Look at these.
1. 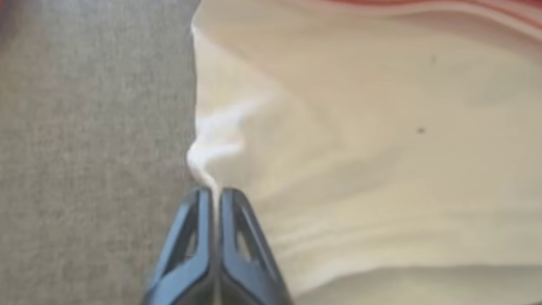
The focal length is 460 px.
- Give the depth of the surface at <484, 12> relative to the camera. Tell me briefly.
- Roughly 0.144m from the viewpoint.
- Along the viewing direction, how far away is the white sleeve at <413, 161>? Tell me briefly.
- 0.126m from the camera.
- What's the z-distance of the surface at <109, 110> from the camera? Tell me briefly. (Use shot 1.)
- Depth: 0.116m.
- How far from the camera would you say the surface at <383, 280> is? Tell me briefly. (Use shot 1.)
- Around 0.109m.
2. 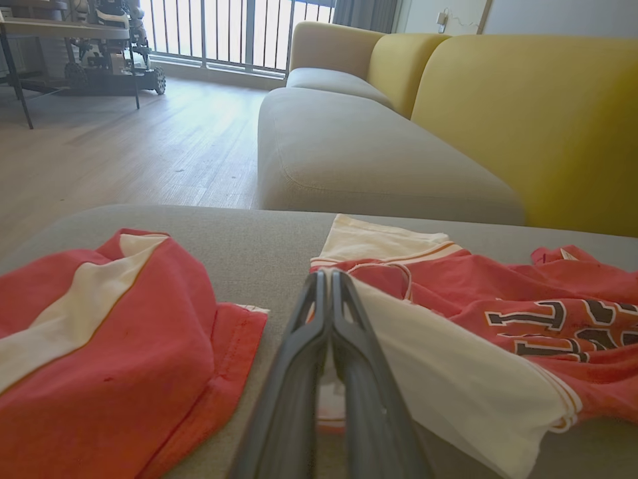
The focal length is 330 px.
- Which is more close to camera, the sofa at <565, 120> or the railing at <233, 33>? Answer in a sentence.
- It looks like the sofa is nearer.
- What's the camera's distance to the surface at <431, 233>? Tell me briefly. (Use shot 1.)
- Around 0.117m.
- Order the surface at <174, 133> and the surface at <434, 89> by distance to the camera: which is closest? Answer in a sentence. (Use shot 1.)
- It's the surface at <174, 133>.
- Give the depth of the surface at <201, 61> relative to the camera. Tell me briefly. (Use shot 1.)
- Somewhere near 0.130m.
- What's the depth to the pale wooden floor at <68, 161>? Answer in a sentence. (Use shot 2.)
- The camera is 1.259m from the pale wooden floor at <68, 161>.
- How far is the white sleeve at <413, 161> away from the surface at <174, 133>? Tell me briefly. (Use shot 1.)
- Just about 0.063m.
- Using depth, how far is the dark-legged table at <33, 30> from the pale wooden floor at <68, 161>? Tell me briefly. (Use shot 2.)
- approx 0.632m
